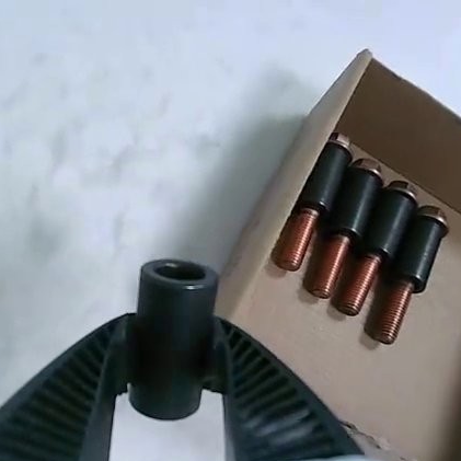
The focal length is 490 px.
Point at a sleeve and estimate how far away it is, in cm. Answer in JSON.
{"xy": [176, 301], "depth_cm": 11.9}
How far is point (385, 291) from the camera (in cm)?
23.9
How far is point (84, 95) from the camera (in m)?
0.236
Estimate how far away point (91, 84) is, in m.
0.239
